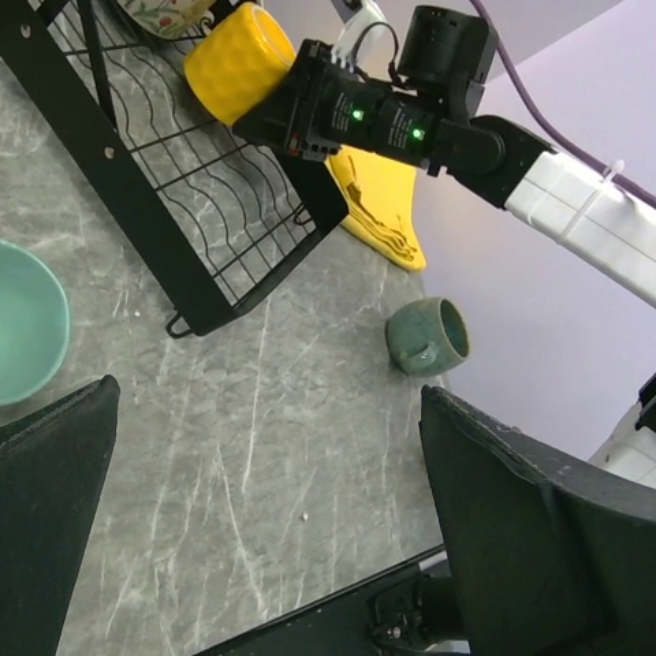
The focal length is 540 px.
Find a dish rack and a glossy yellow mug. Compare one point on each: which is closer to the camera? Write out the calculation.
Dish rack: at (219, 212), depth ≈ 54.9 cm
Glossy yellow mug: at (241, 62), depth ≈ 49.3 cm
Compare the depths: 49.3 < 54.9
Closer: glossy yellow mug
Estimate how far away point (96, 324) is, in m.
0.399
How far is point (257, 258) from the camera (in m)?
0.574
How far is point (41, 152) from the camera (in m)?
0.410
